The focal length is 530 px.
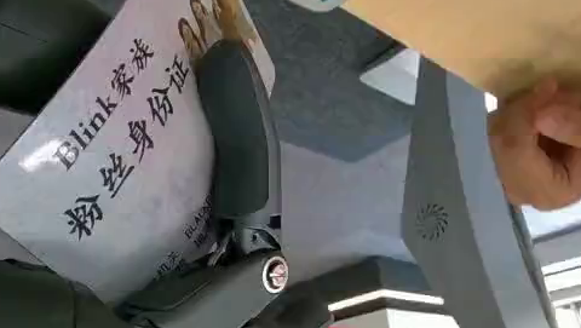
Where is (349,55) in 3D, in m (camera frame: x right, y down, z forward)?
(0.163, -0.310, 1.523)

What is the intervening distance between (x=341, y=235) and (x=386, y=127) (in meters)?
1.193

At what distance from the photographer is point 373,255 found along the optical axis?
338.2 cm

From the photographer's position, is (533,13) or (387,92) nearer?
(533,13)

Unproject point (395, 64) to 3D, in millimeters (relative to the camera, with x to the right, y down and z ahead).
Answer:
(292, -280, 1525)

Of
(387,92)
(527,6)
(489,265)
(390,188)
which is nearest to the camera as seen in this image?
(527,6)

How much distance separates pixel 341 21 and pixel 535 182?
1091 mm

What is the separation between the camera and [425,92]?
144.9cm

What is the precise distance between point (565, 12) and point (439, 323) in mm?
3372

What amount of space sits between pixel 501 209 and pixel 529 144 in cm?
109.8

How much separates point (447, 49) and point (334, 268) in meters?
3.306

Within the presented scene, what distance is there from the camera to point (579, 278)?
11.453 feet

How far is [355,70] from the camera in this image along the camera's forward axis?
1.590 meters

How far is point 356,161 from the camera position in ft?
7.048

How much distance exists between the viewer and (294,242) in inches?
119.32

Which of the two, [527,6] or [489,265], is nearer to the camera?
[527,6]

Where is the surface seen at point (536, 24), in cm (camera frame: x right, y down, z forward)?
(14.2, -8.1, 31.9)

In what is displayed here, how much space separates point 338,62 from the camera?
5.082 feet

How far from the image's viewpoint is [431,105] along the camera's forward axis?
1.422 meters

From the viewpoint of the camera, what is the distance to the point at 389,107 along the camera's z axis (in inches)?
70.79

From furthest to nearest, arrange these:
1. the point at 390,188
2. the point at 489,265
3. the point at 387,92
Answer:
the point at 390,188 > the point at 387,92 > the point at 489,265

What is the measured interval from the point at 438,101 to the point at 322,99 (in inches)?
16.56

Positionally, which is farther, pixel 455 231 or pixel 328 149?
pixel 328 149
